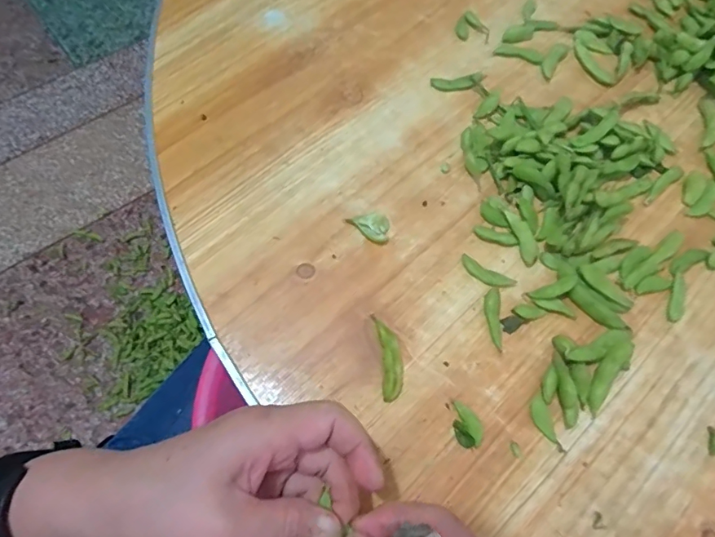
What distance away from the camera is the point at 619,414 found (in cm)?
30.4

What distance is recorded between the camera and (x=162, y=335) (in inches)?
42.66

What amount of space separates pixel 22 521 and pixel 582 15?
0.567 metres

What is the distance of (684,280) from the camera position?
34.2 cm

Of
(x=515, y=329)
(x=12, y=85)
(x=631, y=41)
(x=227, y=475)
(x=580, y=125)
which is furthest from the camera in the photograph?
(x=12, y=85)

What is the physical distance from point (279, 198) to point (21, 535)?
0.811 ft

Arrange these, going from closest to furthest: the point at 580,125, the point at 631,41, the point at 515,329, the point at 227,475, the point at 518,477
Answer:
the point at 227,475
the point at 518,477
the point at 515,329
the point at 580,125
the point at 631,41

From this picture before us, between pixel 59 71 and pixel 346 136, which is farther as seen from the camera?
pixel 59 71

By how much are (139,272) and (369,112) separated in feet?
3.048

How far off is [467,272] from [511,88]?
183 millimetres

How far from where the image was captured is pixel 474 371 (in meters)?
0.312

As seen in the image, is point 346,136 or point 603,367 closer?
point 603,367

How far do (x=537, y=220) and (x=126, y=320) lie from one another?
39.73 inches

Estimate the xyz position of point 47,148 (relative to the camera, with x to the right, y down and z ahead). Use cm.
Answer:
(-84.1, -32.4, 128.6)

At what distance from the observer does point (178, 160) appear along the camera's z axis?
1.224 ft

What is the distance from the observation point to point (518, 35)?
43.2cm

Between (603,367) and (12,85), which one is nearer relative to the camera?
(603,367)

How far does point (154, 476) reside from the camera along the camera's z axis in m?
0.198

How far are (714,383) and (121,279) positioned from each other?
3.777 ft

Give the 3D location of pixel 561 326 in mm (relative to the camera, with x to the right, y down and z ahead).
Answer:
(140, 40, 326)

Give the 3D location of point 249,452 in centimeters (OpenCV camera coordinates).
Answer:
(-4.7, 8.0, 20.5)

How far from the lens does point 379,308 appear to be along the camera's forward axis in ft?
1.076

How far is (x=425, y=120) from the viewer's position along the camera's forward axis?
397mm
